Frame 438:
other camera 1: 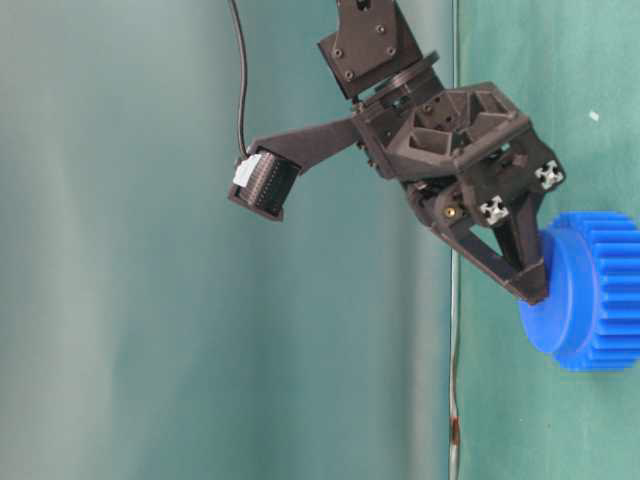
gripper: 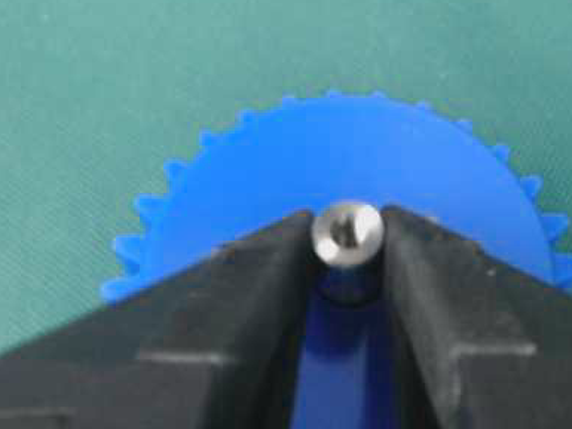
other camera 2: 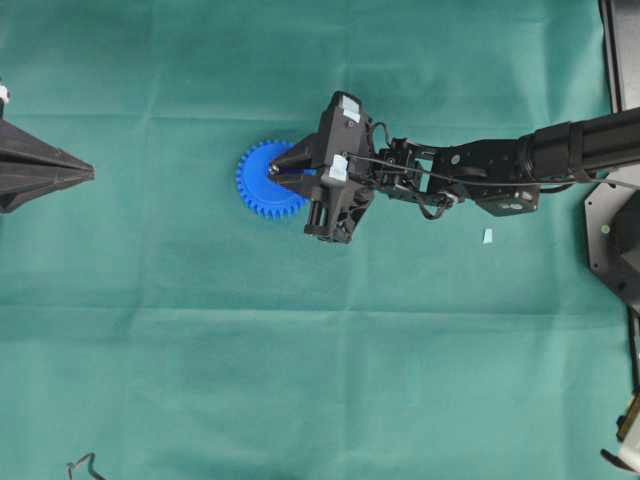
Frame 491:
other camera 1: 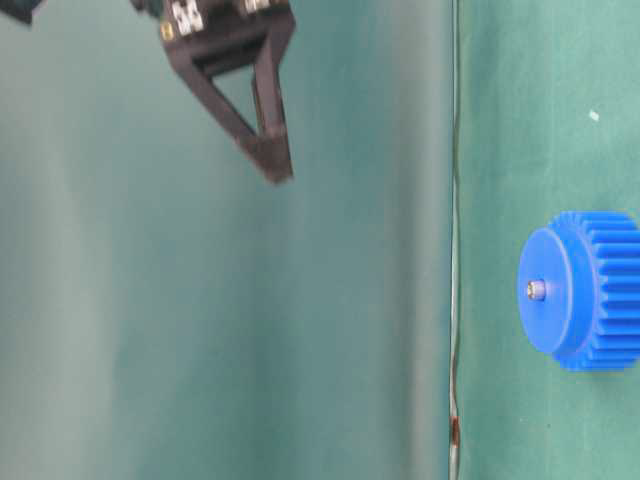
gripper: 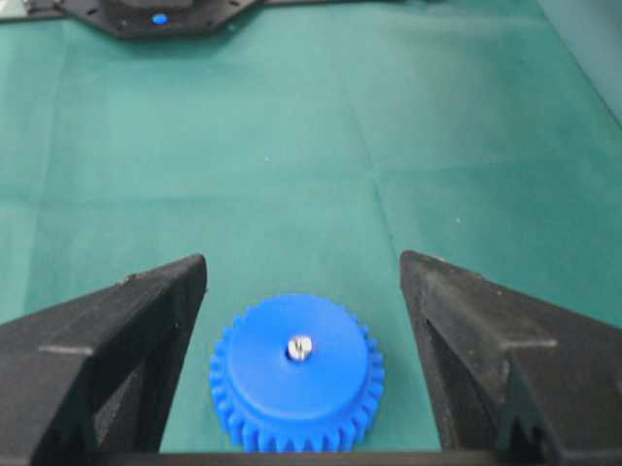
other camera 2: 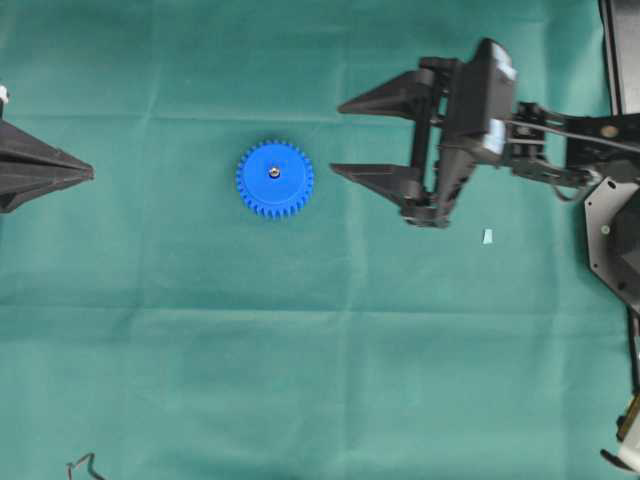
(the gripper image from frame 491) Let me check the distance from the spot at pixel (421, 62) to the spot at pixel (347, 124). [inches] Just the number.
4.3

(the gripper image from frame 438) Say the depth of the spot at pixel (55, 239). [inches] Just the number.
7.8

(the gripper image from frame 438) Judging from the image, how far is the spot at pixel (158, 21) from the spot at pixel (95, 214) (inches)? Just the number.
2.0

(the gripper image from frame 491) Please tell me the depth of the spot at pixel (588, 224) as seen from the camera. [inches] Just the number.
17.3

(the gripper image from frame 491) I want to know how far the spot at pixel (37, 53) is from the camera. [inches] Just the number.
22.4

